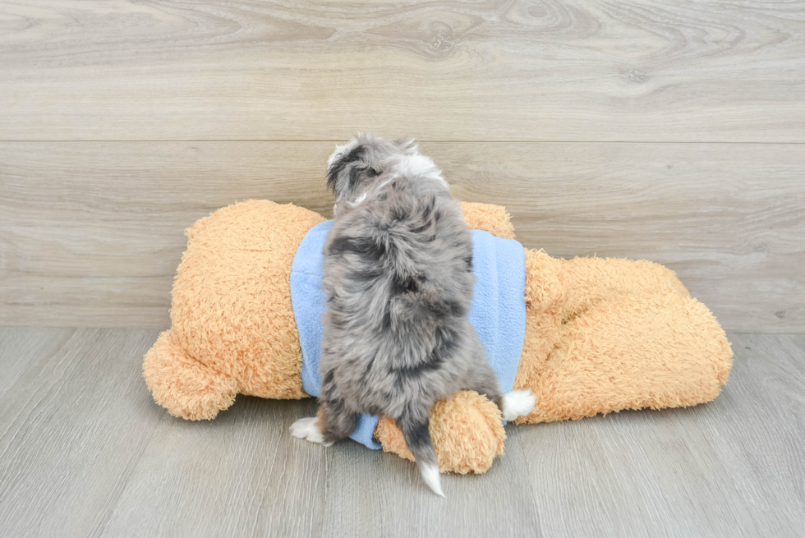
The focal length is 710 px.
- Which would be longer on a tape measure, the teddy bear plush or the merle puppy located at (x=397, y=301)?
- the teddy bear plush
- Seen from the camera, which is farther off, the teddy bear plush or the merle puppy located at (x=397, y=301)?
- the teddy bear plush
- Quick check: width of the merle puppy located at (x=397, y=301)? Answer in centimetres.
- 13.8 centimetres
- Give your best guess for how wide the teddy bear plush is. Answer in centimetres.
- 29.4 centimetres
